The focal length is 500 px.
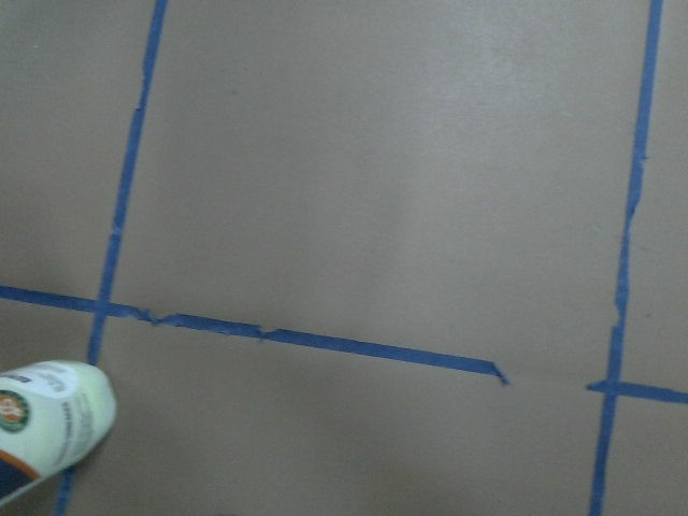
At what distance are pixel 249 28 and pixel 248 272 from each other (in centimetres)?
20.0

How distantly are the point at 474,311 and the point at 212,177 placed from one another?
0.231 m

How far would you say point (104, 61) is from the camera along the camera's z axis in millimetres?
406

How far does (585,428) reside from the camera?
1.220 ft

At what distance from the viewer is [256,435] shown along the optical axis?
1.236 ft

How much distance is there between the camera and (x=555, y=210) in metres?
0.387

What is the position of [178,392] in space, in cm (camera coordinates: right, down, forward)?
(-12.7, 10.5, 38.1)

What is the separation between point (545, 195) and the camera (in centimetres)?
38.8

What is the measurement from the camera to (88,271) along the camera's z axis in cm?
39.1

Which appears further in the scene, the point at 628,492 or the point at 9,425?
the point at 628,492

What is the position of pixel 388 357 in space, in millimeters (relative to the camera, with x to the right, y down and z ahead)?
(33, 77, 380)

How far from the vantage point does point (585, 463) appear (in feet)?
1.212

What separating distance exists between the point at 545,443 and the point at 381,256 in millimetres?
186

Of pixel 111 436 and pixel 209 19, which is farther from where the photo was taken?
pixel 209 19

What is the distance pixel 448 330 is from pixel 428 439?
0.271ft

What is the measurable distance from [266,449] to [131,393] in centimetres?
11.2

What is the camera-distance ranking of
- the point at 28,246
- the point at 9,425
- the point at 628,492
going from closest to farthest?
the point at 9,425 < the point at 628,492 < the point at 28,246

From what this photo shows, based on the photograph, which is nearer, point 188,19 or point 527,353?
point 527,353

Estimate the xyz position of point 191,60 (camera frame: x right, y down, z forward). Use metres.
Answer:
(-0.125, -0.159, 0.405)

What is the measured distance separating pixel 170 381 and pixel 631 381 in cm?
35.0

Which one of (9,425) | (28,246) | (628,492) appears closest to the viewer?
(9,425)

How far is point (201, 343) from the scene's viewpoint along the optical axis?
0.384 meters

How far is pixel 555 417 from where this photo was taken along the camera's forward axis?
1.224 ft
